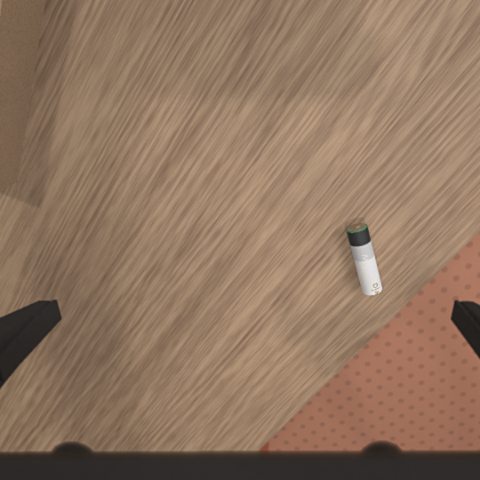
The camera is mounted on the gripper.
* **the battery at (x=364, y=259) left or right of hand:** right
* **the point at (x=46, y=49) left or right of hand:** left
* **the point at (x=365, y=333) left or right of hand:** right
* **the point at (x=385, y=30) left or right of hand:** right
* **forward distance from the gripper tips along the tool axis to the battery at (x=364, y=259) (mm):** 140
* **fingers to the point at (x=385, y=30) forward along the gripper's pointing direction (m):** 0.157
